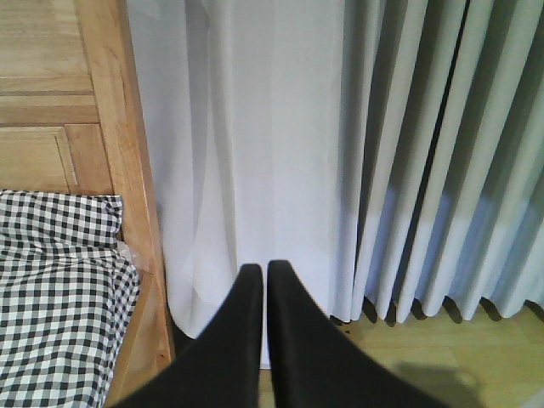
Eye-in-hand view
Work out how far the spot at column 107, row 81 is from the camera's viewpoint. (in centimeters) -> 72.2 centimeters
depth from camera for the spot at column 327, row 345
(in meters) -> 0.075 meters
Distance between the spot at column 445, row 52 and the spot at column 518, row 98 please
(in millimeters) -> 265 millimeters
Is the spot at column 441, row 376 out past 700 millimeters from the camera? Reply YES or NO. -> YES
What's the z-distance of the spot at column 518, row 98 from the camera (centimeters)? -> 102.7 centimeters
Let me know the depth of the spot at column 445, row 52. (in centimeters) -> 91.0 centimeters
